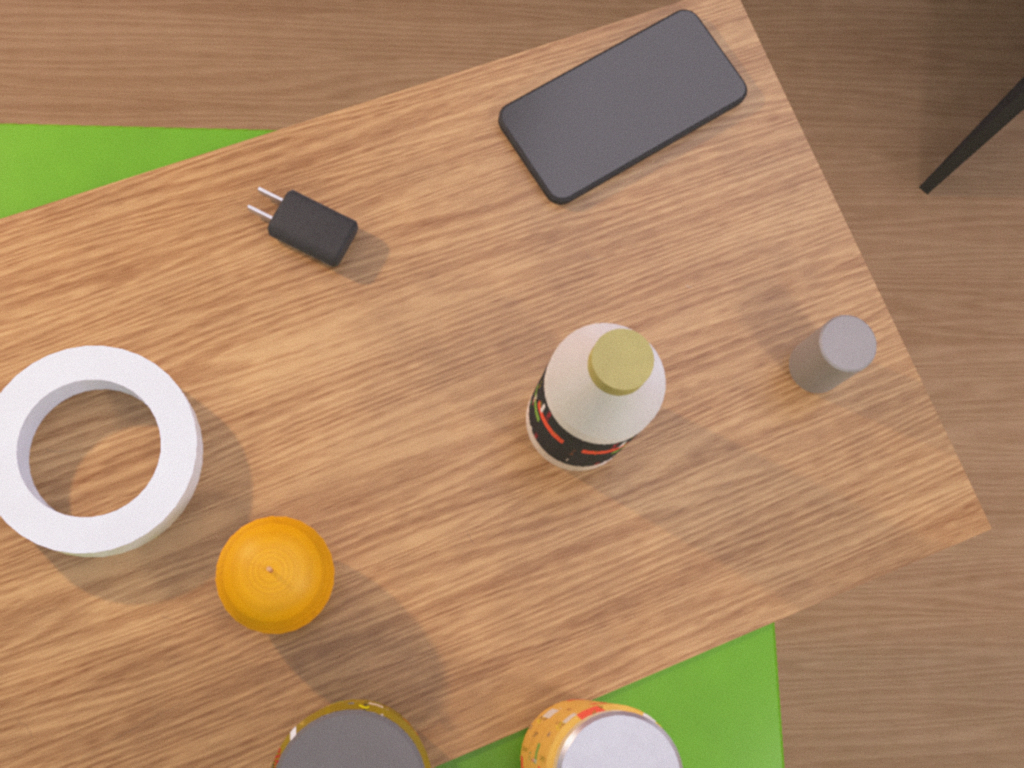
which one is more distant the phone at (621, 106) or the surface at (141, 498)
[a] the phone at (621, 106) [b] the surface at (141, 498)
a
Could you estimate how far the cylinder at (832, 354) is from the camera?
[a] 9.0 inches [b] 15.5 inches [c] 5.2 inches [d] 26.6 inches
d
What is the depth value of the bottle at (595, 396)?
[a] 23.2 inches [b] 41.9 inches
a
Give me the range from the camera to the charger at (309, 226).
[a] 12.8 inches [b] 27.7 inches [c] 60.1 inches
b
